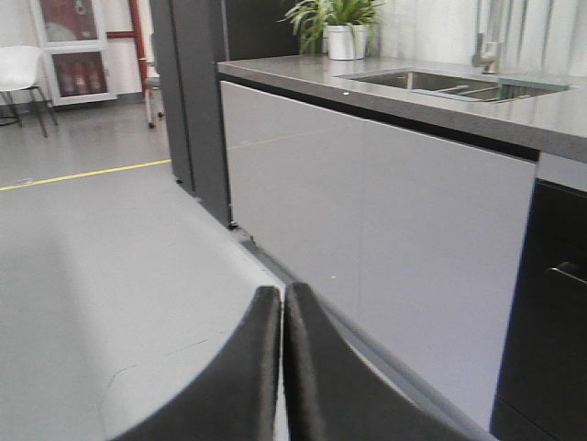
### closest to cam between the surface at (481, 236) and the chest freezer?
I can't see the chest freezer here.

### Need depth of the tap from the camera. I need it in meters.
1.38 m.

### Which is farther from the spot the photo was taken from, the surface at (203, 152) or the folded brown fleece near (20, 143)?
I can't find the folded brown fleece in this picture.

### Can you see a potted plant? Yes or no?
Yes.

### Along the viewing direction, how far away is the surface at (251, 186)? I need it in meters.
1.92 m.

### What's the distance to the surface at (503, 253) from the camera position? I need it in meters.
0.91 m.

